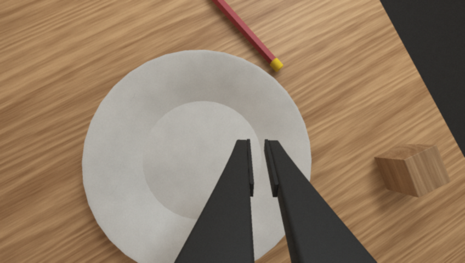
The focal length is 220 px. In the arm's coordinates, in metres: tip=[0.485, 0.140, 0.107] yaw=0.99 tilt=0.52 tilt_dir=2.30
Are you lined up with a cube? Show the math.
Cube: pixel (412, 169)
Where the gripper would land: (237, 143)
Error right in the image ≈ 0.145 m
Error up in the image ≈ -0.019 m
Image right, in the arm's axes = (cos(yaw), sin(yaw)) = (cos(0.99), sin(0.99)) = (0.549, 0.836)
Image up, in the arm's axes = (-sin(yaw), cos(yaw)) = (-0.836, 0.549)
Move = error right × image right + error up × image up = 0.145 × (0.549, 0.836) + (-0.019) × (-0.836, 0.549) = (0.095, 0.111) m
Target = tip + move = (0.485, 0.140) + (0.095, 0.111) = (0.580, 0.251) m
Length of the move = √(0.095² + 0.111²) = 0.146 m
Lined up (within 0.02 m)? 0.146 ≥ 0.02, so no
